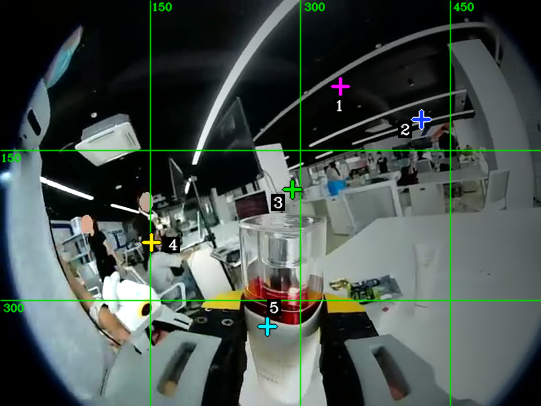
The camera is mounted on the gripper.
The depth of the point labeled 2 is 376 centimeters.
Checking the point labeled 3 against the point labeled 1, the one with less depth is the point labeled 1.
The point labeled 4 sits 137 centimeters from the camera.
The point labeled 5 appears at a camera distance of 8 centimeters.
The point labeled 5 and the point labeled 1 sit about 373 centimeters from each other.
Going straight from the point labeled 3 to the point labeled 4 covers 338 centimeters.
